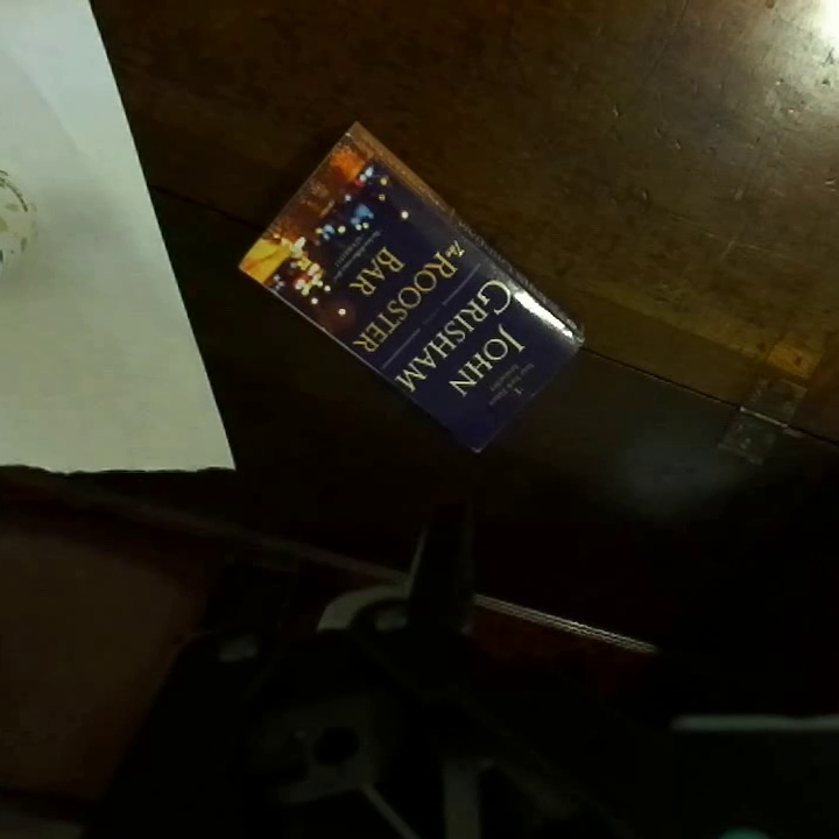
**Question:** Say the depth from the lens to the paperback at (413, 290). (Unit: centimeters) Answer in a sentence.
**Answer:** The distance from the camera to the paperback at (413, 290) is 53 centimeters.

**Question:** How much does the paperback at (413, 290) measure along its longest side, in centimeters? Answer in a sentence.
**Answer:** The object referred to as the paperback at (413, 290) is roughly 19 centimeters long.

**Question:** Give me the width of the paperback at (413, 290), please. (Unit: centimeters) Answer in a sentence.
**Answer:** A gripper closing on the paperback at (413, 290) needs an opening of about 11 centimeters.

